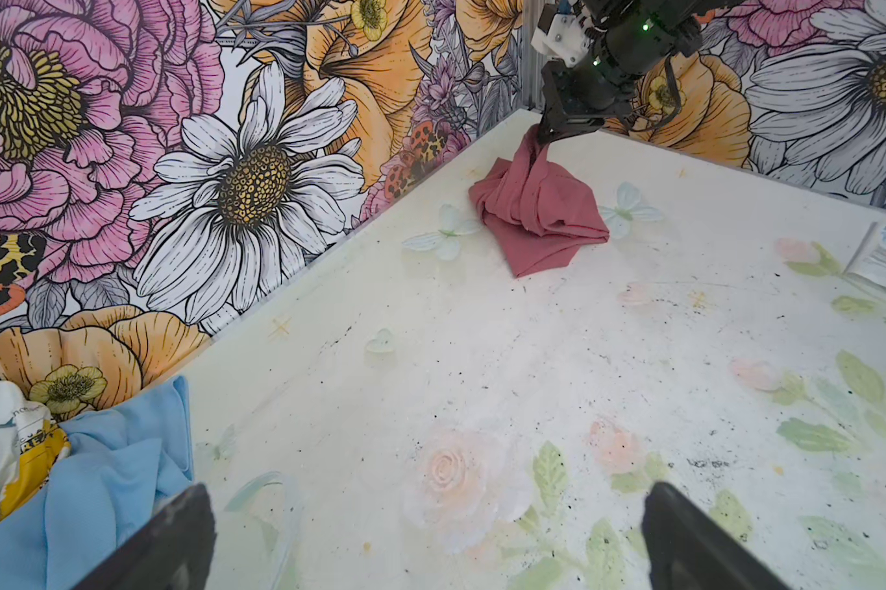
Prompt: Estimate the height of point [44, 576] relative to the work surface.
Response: 2.3 inches

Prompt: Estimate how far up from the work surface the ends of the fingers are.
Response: 11.9 inches

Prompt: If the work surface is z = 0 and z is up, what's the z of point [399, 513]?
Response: 0.0 inches

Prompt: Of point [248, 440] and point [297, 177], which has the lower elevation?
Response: point [248, 440]

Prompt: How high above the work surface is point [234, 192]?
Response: 5.2 inches

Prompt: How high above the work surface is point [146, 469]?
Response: 1.4 inches

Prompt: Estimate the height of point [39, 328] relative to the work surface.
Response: 4.5 inches

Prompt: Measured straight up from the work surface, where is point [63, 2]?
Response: 13.4 inches

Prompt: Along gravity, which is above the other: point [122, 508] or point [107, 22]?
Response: point [107, 22]

